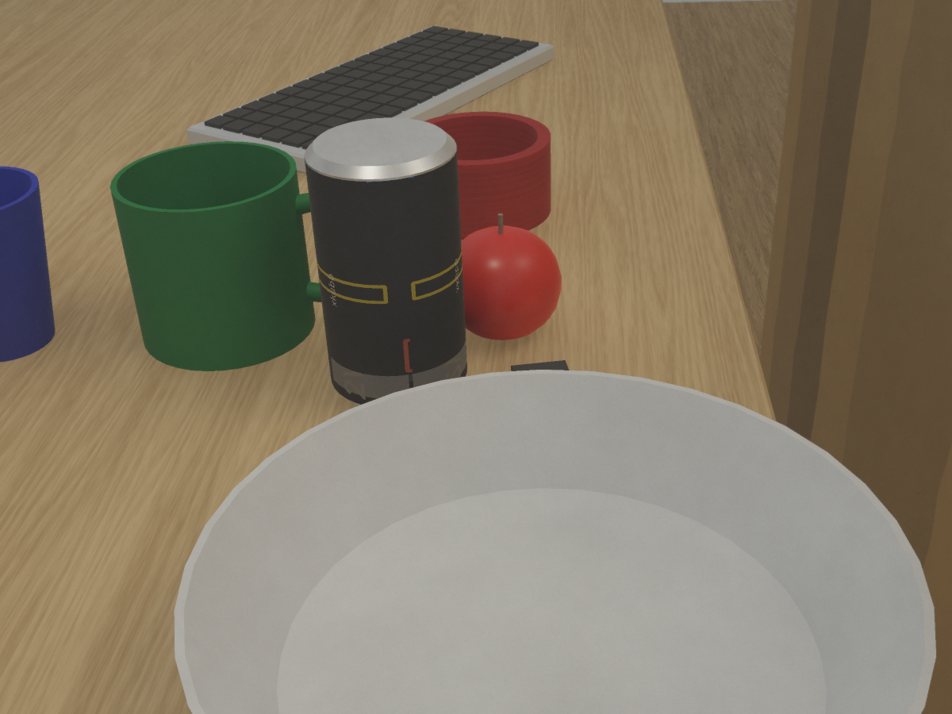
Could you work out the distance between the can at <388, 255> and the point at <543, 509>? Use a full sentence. The actual distance between the can at <388, 255> and the point at <543, 509> is close to 126 millimeters.
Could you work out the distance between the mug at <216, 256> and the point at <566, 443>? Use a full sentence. The actual distance between the mug at <216, 256> and the point at <566, 443> is close to 191 millimeters.
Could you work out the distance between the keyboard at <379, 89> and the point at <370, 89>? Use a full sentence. The actual distance between the keyboard at <379, 89> and the point at <370, 89> is close to 7 millimeters.
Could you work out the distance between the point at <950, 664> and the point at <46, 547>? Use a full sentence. The actual distance between the point at <950, 664> and the point at <46, 547> is close to 698 millimeters.
